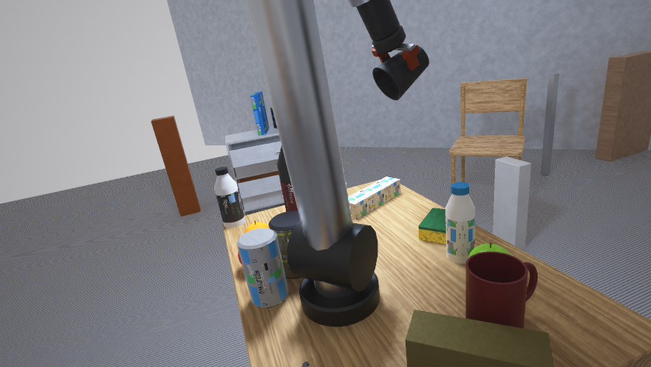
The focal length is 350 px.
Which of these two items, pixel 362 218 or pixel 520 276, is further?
pixel 362 218

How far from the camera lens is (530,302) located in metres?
0.525

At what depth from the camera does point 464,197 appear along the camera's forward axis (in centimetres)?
60.3

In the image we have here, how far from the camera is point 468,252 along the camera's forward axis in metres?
0.629

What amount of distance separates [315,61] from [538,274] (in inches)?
19.64

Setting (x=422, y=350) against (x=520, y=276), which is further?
(x=520, y=276)

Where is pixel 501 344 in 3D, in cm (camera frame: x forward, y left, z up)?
(40.7, -20.4, -18.6)

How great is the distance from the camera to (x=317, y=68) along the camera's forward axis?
41.8 centimetres

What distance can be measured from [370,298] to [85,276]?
2.544 meters

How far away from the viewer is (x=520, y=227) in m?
1.940

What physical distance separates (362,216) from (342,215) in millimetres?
378

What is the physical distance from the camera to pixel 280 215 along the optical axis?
0.676 m

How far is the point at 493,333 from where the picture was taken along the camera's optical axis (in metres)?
0.423

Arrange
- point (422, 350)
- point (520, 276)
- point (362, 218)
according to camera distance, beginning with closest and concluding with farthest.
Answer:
point (422, 350) → point (520, 276) → point (362, 218)

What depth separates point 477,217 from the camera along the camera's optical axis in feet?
7.890

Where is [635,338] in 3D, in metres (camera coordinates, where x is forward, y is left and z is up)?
(0.443, -0.393, -0.197)

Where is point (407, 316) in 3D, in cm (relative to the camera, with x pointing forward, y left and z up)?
(53.5, -12.5, -20.2)

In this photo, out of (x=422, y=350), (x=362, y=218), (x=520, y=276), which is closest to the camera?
(x=422, y=350)

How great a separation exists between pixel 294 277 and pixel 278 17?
452 millimetres

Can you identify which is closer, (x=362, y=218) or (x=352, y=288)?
(x=352, y=288)

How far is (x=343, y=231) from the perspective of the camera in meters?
0.509

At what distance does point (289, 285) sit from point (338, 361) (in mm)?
199

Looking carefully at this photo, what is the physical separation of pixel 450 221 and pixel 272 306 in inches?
13.43
